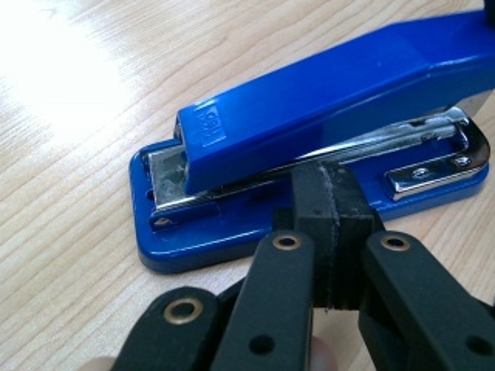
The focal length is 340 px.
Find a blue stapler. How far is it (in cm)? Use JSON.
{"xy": [368, 107], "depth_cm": 9.3}
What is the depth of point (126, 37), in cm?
18.1
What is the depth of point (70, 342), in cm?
9.7
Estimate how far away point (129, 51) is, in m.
0.174
